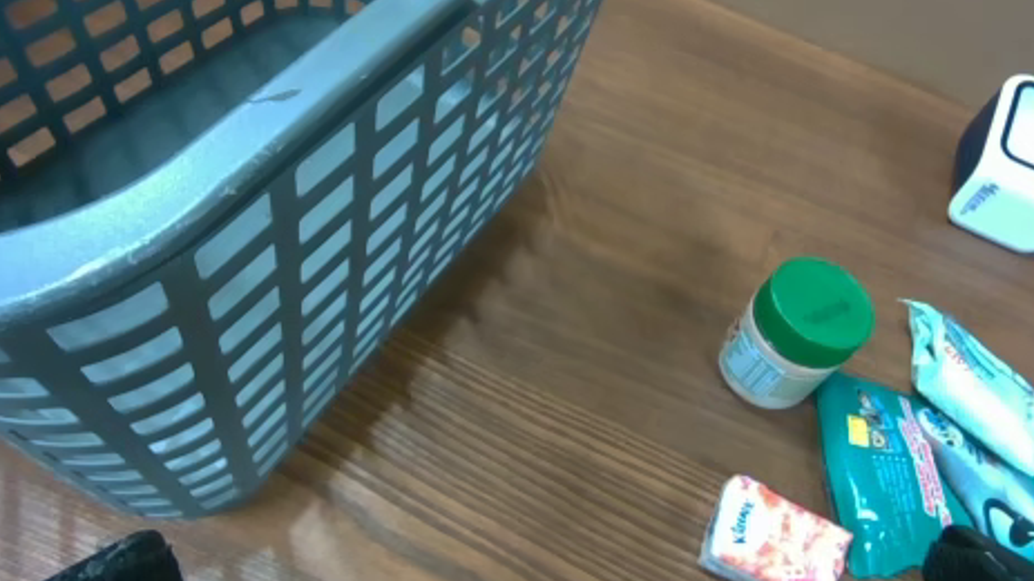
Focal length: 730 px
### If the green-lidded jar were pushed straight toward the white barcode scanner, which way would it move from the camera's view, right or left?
right

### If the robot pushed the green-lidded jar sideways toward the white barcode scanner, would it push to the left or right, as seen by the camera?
right

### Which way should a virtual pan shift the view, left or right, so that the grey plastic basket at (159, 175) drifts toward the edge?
right

